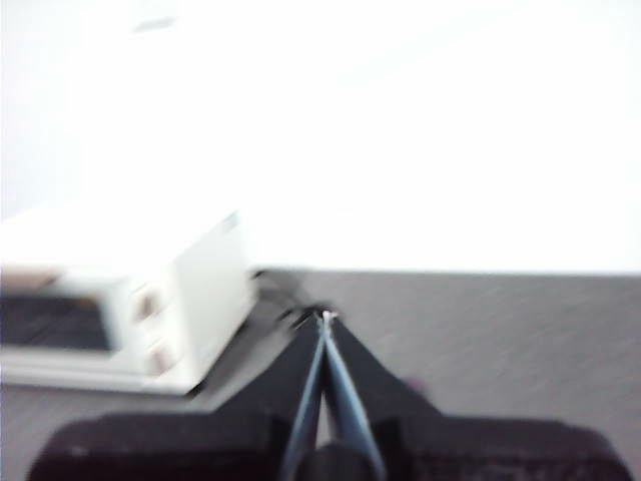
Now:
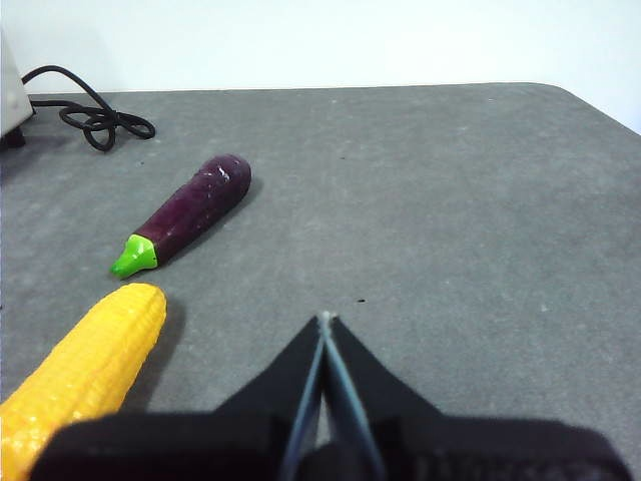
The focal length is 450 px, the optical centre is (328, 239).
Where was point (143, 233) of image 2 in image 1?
hidden
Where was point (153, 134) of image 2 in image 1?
hidden
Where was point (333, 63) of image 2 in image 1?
[492, 254]
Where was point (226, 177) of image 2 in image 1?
hidden
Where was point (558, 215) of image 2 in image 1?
out of view
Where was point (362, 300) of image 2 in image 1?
out of view
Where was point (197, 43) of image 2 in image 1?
[376, 236]
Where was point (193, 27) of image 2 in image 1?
[374, 225]
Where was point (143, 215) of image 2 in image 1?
hidden
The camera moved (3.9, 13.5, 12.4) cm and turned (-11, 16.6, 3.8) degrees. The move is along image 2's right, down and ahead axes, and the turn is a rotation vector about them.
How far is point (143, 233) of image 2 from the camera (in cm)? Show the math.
Same point in image 1: hidden, so can't triangulate
Estimated depth: about 33.3 cm
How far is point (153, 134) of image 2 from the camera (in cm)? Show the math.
Same point in image 1: hidden, so can't triangulate
Estimated depth: about 56.2 cm
